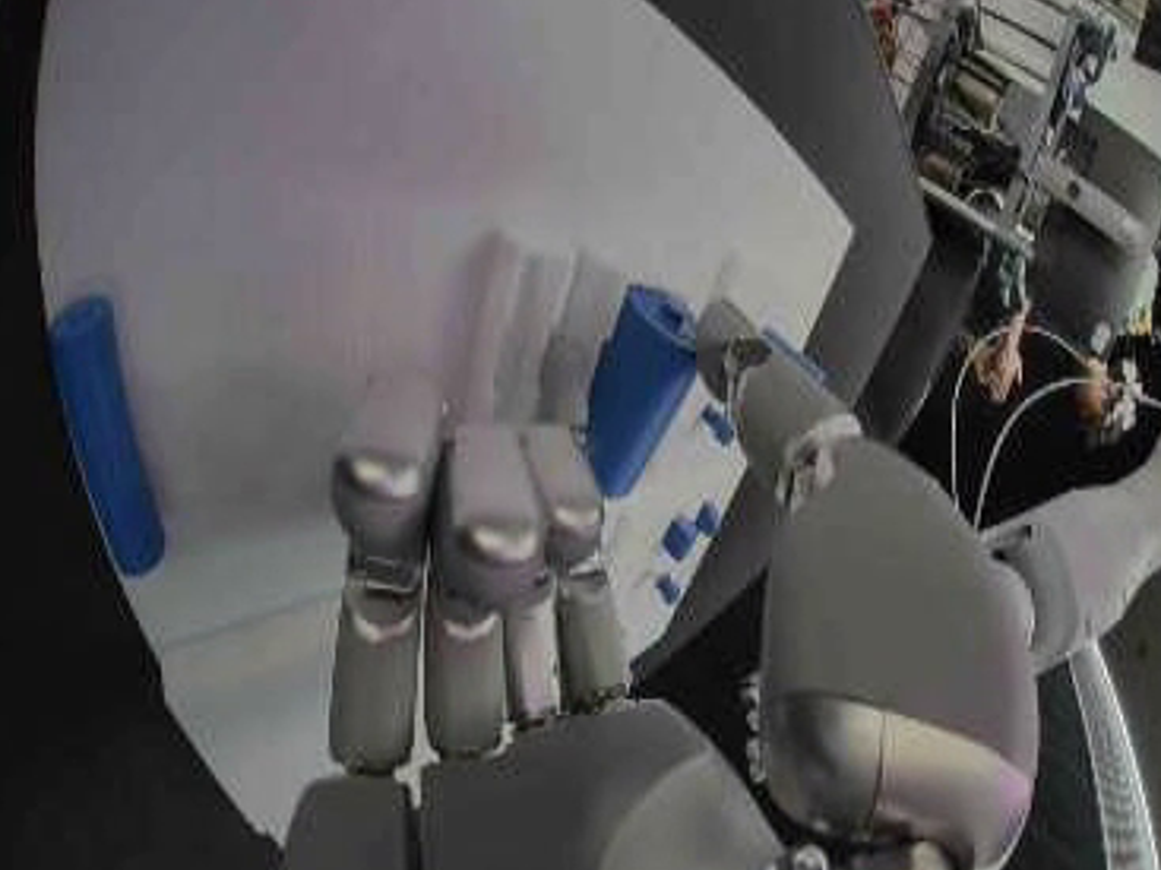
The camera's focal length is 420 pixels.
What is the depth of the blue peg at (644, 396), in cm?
15.3
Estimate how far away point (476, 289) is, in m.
0.12
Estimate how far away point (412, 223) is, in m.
0.09
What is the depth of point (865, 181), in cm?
25.9
